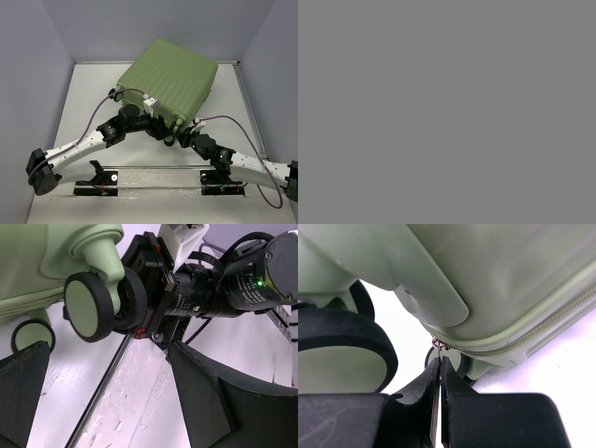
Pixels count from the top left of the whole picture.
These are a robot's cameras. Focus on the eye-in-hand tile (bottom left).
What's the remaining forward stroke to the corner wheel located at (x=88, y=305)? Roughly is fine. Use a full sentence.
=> Along the tool axis, the corner wheel located at (x=88, y=305) sits beyond the tool tip by 0.04 m.
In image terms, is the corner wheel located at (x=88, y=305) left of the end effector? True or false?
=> true
